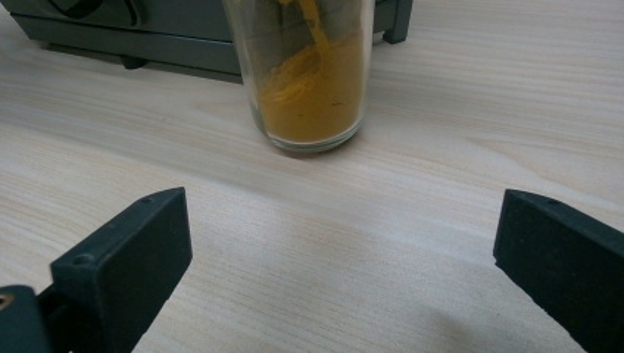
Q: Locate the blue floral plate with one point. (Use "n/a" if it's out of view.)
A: n/a
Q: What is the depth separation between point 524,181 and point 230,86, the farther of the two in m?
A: 0.064
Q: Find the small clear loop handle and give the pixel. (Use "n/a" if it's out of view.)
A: n/a
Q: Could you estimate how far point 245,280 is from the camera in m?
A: 0.120
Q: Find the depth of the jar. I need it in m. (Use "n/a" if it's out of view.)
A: 0.127
